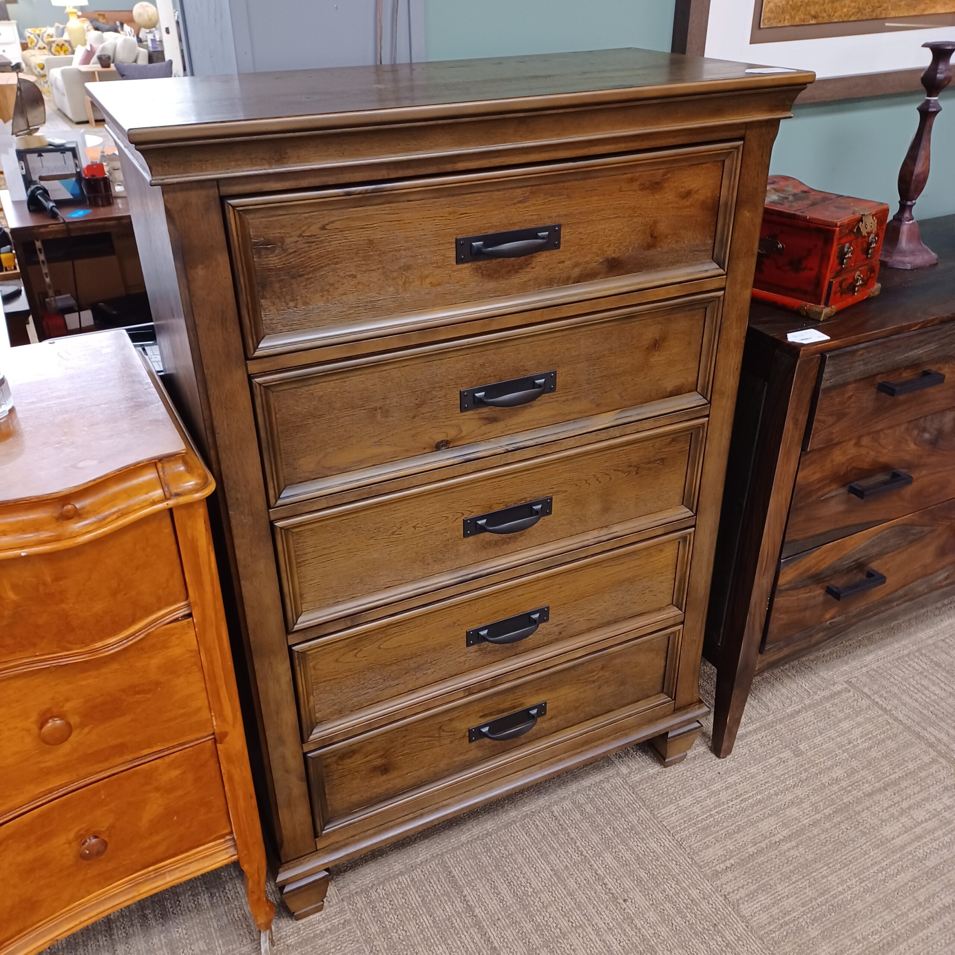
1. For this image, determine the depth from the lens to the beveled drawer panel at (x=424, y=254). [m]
1.95 m
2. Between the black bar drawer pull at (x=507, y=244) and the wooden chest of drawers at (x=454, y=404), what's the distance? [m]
0.27 m
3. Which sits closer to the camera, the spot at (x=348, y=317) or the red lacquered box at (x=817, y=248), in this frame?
the spot at (x=348, y=317)
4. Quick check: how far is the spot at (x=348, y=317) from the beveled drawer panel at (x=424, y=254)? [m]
0.15 m
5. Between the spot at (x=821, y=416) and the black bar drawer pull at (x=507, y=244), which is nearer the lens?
the black bar drawer pull at (x=507, y=244)
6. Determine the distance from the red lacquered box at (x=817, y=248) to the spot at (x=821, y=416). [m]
0.31 m
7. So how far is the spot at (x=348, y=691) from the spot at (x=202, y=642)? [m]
0.31 m
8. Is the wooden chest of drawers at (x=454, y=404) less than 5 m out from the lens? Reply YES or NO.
YES
